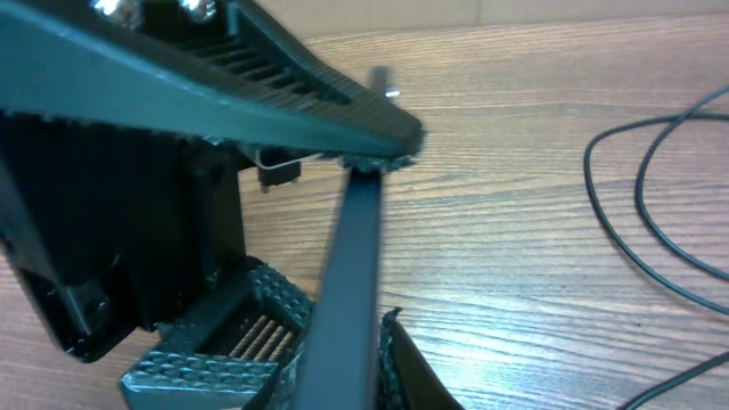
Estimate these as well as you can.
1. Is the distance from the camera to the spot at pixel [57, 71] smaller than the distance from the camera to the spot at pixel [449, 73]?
Yes
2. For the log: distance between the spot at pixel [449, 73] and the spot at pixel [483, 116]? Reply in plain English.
8 centimeters or so.
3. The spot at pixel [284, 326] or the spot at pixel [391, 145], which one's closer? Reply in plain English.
I'd say the spot at pixel [391, 145].
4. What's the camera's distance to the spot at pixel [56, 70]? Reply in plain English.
6 centimeters, roughly.
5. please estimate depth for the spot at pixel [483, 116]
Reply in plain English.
40 centimeters or so.
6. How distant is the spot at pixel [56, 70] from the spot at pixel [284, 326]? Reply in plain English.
My estimate is 11 centimeters.
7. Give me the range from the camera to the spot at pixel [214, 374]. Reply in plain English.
I'd estimate 11 centimeters.
